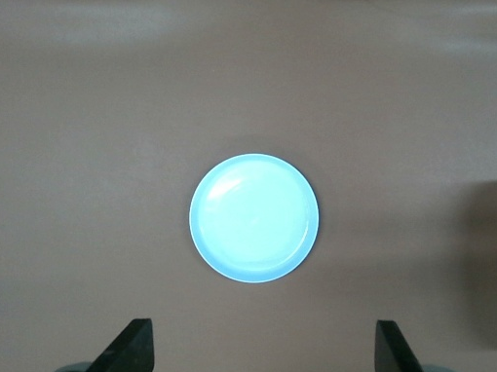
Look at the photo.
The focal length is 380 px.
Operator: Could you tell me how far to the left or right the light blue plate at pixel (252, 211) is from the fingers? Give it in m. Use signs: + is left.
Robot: 0.042
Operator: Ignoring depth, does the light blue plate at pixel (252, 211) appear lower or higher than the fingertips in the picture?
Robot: higher
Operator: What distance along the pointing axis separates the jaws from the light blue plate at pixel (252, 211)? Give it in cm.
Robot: 39.5
